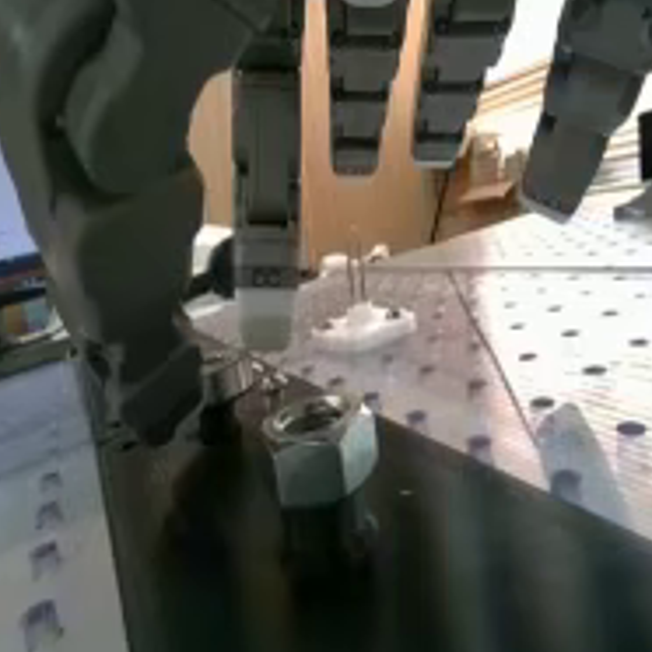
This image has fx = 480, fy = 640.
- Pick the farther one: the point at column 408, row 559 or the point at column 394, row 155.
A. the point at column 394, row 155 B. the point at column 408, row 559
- A. the point at column 394, row 155
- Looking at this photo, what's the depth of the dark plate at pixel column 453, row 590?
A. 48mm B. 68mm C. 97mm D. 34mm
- B. 68mm
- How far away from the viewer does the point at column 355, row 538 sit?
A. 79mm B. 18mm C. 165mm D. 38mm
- A. 79mm
